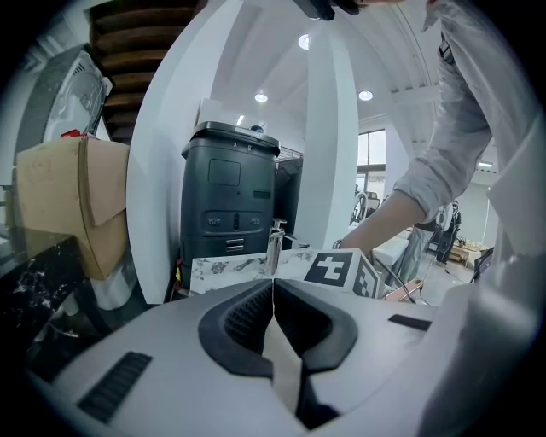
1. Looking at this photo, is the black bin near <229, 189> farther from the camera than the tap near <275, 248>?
yes
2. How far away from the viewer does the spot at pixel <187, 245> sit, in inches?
24.0
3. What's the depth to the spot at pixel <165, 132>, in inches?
19.7
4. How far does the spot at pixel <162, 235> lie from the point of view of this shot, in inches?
24.8
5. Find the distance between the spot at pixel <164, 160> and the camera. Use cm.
57.6
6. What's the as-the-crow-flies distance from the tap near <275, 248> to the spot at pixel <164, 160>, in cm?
78.3
